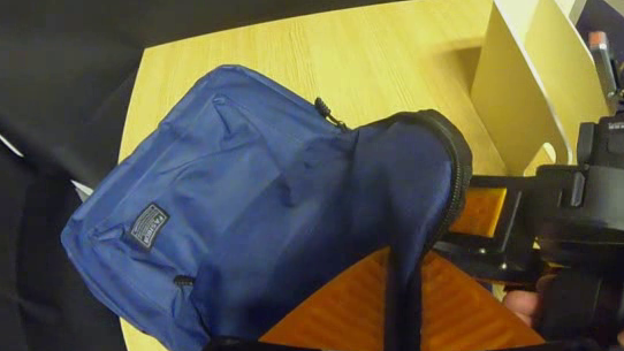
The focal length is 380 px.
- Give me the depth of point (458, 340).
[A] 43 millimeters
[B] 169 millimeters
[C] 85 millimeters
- [C] 85 millimeters
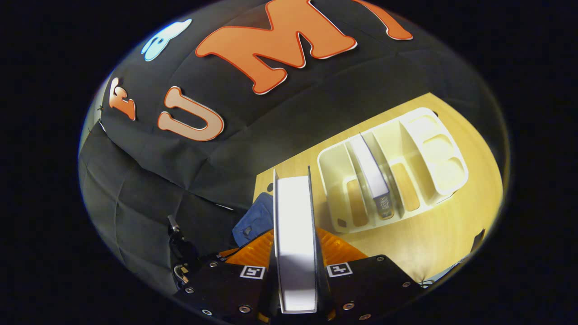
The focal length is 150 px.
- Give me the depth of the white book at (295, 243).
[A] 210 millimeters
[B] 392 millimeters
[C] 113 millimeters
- [C] 113 millimeters
